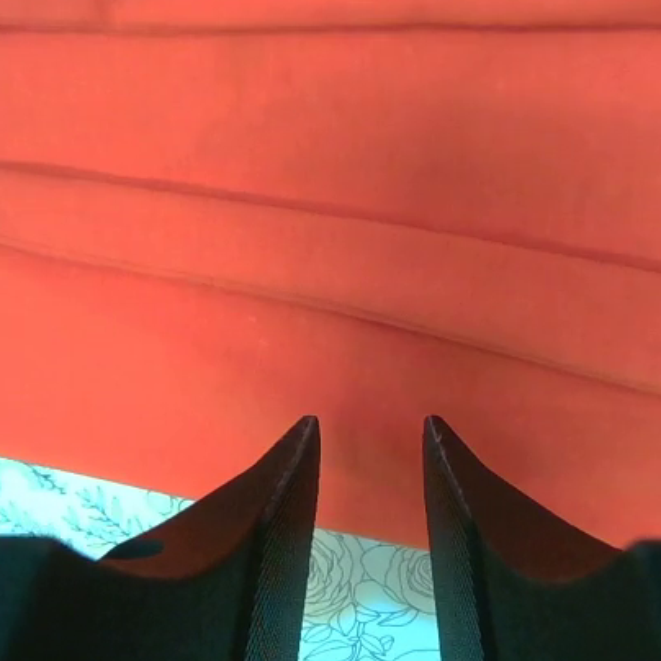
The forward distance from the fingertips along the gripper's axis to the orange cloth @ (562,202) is 4 cm.
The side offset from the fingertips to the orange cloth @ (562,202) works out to 4 cm to the right.
